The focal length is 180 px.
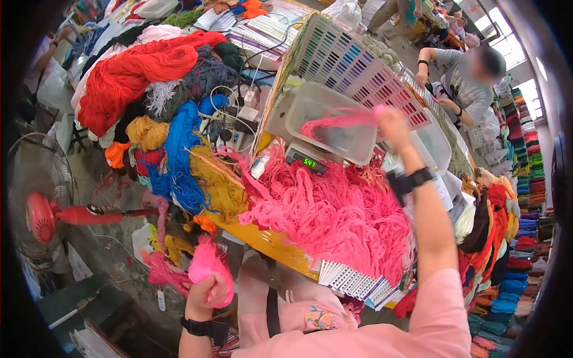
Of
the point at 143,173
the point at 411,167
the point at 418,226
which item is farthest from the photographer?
the point at 143,173

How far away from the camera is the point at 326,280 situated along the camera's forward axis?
0.597 meters

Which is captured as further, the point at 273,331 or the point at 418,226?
the point at 273,331

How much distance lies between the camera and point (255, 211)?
22.27 inches

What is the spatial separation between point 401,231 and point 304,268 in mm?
403

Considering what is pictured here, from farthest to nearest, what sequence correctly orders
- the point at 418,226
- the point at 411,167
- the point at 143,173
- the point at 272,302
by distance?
1. the point at 143,173
2. the point at 272,302
3. the point at 411,167
4. the point at 418,226

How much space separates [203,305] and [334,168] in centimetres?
52.7

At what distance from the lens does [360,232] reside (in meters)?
0.558

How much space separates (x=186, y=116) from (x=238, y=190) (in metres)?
0.274

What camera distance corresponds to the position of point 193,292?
0.276 meters

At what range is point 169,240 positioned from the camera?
868mm

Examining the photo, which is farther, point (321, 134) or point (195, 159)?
point (321, 134)

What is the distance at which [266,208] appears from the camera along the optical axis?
55.8 centimetres

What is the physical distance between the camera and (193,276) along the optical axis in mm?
285

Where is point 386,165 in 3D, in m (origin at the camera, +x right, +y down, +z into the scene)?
(0.414, -0.056, 0.684)

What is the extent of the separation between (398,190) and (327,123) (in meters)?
0.344

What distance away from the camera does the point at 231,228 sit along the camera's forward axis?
1.848ft

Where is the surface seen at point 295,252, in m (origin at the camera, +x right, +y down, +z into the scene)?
(0.031, 0.255, 0.603)

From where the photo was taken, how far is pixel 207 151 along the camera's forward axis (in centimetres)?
51.2

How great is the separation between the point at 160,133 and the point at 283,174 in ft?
1.305

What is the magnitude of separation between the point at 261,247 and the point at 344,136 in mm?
460

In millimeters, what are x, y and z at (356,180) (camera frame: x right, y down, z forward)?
(234, 4, 590)
